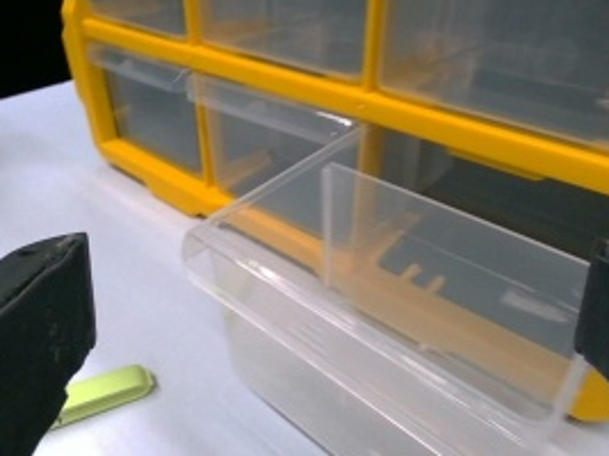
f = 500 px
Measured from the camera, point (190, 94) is 0.288 meters away.
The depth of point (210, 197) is 0.328 meters.
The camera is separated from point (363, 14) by 0.208 meters.
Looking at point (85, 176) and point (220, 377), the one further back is point (85, 176).
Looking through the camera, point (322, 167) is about 0.211 meters away.
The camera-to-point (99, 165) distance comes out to 0.414 meters.
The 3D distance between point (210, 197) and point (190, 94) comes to 0.071 meters.
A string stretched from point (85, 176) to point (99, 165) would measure 0.019 meters.
